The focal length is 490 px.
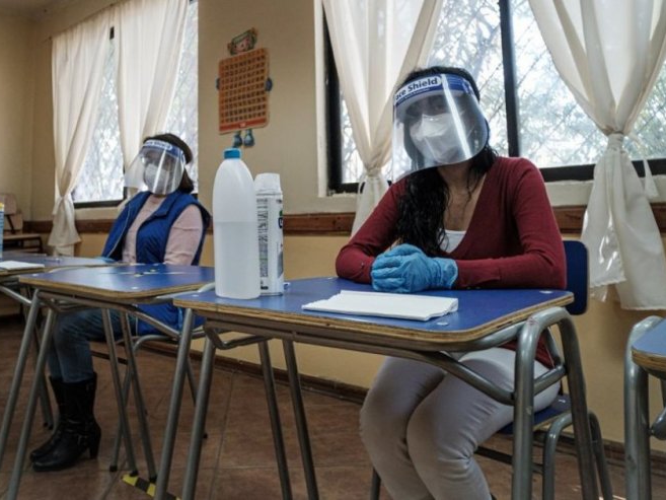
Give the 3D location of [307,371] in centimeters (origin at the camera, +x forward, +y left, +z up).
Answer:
(239, 13, -59)

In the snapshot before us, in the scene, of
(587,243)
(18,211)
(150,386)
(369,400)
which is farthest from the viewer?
(18,211)

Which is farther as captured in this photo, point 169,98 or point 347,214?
point 169,98

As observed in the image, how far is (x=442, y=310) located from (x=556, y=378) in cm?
30

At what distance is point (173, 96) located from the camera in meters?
3.10

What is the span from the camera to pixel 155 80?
9.96ft

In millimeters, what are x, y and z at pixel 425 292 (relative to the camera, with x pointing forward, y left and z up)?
(883, -160, -75)

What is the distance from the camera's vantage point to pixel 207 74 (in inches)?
112

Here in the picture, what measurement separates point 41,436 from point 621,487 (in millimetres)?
1994

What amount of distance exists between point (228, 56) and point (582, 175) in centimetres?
193

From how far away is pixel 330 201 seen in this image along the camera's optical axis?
235 cm

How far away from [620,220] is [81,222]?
3.51m

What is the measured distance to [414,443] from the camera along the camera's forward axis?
903 mm

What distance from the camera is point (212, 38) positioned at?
281 cm

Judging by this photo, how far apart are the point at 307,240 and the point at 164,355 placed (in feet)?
4.28

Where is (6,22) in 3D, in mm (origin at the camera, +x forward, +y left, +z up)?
(4123, 2925, 2038)

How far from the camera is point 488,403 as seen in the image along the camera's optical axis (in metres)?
0.91

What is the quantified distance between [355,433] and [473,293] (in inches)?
47.9

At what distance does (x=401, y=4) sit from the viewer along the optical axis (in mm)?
2144

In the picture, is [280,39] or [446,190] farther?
[280,39]

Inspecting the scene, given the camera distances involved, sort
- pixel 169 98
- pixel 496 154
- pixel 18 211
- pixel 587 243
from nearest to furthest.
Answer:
pixel 496 154 → pixel 587 243 → pixel 169 98 → pixel 18 211

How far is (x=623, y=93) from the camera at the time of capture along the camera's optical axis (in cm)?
163

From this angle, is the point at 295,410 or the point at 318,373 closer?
the point at 295,410
